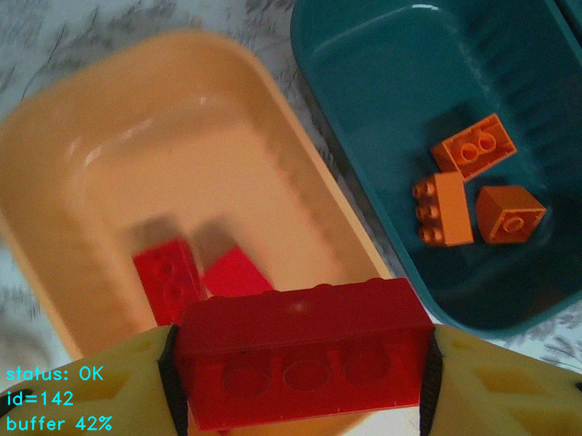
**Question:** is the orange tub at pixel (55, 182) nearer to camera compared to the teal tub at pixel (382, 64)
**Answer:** Yes.

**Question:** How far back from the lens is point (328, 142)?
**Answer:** 25.7 centimeters.

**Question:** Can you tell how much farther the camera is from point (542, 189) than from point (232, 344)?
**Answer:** 18.7 centimeters.

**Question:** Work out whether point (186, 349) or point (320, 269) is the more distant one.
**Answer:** Point (320, 269).

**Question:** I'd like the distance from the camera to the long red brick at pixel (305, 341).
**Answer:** 8.3 centimeters.

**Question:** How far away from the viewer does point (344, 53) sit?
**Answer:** 26.9 centimeters.

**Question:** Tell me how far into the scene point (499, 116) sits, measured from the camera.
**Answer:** 27.5 centimeters.

